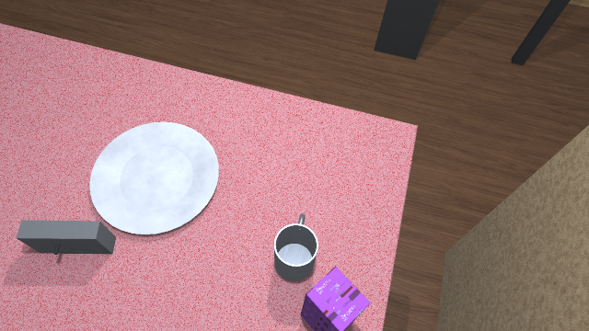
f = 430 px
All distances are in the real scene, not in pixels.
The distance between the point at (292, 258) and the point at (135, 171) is 384 millimeters.
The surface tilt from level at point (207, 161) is 11°.
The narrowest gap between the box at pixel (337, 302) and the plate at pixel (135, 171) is 280 millimeters.
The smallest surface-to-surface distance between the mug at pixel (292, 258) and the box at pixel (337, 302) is 43 millimeters.
